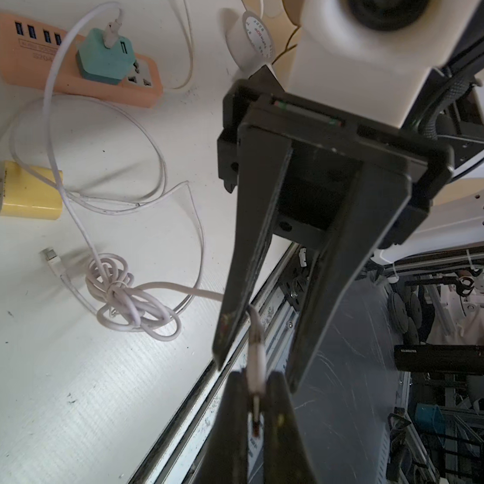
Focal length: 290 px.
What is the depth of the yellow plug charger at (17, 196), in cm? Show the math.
Physical size ~ 3.8 cm
Edges: (5, 215), (32, 175)
Size in pixels = sqrt((32 - 5)**2 + (215 - 175)**2) = 48 px
Distance = focal length * physical size / size in pixels = 290 * 3.8 / 48 = 23.0 cm
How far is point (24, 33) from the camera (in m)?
0.267
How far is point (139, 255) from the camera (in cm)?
33.2
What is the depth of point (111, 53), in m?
0.281
